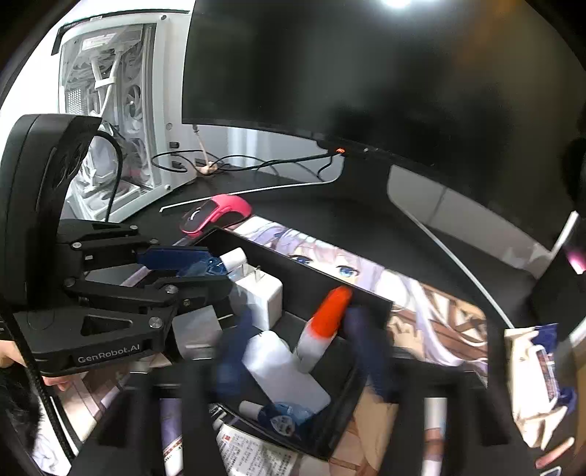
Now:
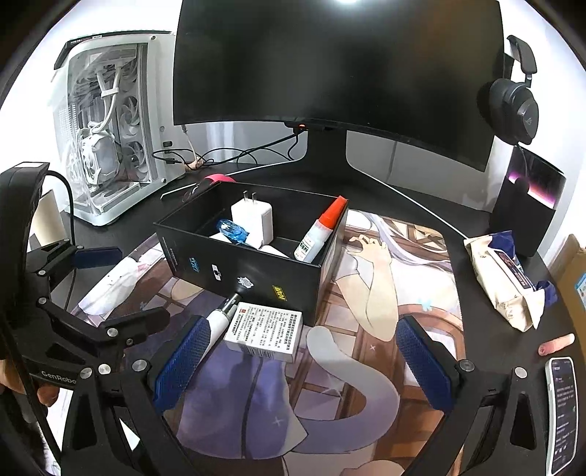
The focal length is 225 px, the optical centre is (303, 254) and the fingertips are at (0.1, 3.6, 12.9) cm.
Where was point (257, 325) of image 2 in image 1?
[242, 460]
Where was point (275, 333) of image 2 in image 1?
[263, 472]
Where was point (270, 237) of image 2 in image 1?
[278, 315]
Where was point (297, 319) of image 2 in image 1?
[292, 460]
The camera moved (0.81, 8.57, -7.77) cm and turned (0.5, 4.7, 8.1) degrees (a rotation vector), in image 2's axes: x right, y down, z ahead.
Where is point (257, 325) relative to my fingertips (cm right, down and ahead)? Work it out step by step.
Same point in image 1: (242, 460)
Lens distortion: too large to triangulate
Depth ≈ 17.2 cm
Right of the camera ≈ -3.7 cm
Down from the camera ≈ 5.6 cm
Offset = (right, down, depth) - fingertips = (-3.7, 5.6, 17.2) - (0.1, 3.6, 12.9) = (-3.8, 2.0, 4.3) cm
Between the fingers? no
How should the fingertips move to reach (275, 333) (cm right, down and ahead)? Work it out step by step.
Same point in image 1: (263, 472)
Lens distortion: too large to triangulate
Depth ≈ 16.7 cm
Right of the camera ≈ -2.2 cm
Down from the camera ≈ 6.1 cm
Offset = (right, down, depth) - fingertips = (-2.2, 6.1, 16.7) - (0.1, 3.6, 12.9) = (-2.3, 2.5, 3.8) cm
Between the fingers? no
